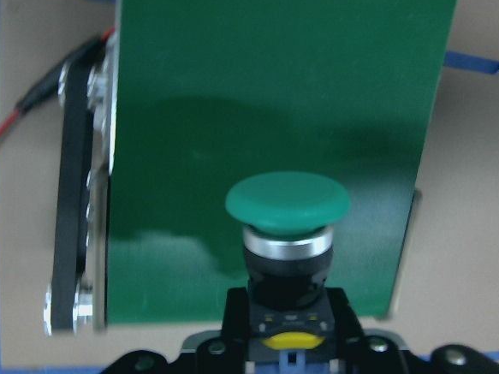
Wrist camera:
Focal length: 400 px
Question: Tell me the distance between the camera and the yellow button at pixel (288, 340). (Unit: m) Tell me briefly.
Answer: Looks like 0.116 meters.

